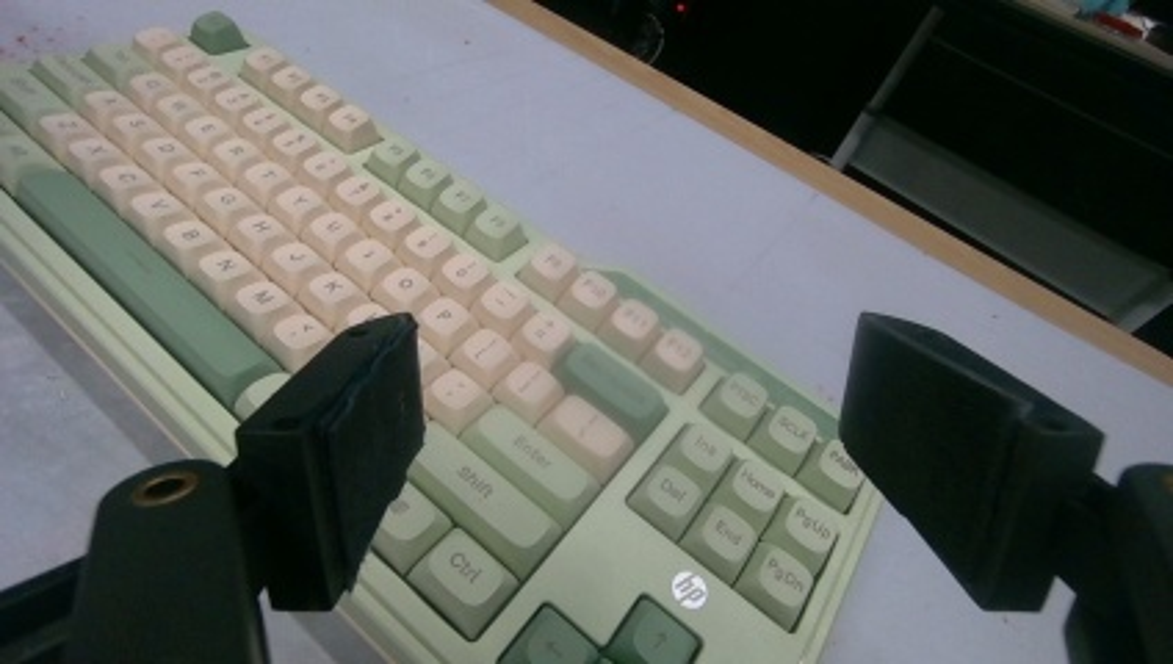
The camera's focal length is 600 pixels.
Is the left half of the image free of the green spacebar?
no
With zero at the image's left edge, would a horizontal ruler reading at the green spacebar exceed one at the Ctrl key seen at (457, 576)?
no
